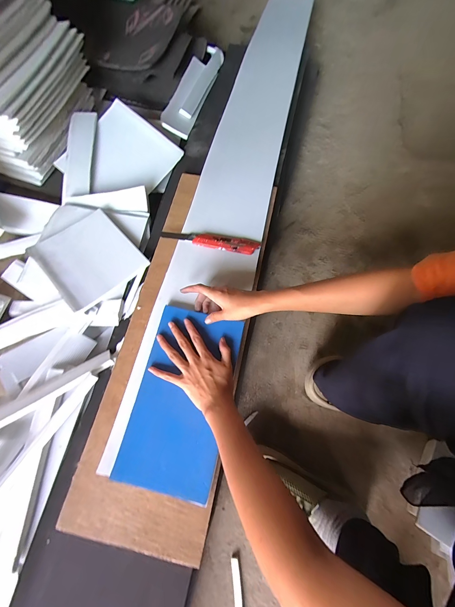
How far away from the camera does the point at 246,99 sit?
2.574 ft

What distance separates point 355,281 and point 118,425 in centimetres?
42.8

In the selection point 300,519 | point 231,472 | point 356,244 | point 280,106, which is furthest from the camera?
point 280,106

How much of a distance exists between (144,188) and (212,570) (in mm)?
736

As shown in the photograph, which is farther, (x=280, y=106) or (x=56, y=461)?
(x=280, y=106)

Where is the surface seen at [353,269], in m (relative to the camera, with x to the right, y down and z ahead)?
(0.306, -0.083, 0.628)

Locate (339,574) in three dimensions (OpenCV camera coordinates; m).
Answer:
(0.086, 0.210, 0.200)

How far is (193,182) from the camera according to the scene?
1.910 feet

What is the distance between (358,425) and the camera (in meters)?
0.517

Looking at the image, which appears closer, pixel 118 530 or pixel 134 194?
pixel 118 530

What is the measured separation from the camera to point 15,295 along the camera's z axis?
569mm

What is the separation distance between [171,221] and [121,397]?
0.374 metres

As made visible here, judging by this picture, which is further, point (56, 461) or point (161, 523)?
point (56, 461)

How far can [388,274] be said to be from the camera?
33.0cm

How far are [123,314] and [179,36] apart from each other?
864 mm

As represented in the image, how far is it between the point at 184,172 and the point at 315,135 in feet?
1.405

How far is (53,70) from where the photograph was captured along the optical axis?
1.962 ft

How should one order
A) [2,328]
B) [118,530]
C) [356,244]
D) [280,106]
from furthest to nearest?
[280,106]
[356,244]
[2,328]
[118,530]

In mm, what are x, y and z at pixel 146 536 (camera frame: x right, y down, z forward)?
(-121, 350, 387)

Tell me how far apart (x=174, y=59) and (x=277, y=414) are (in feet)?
3.250

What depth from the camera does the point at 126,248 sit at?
53.6 centimetres

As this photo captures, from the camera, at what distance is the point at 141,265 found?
53.0cm

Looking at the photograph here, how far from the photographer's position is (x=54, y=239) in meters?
0.535
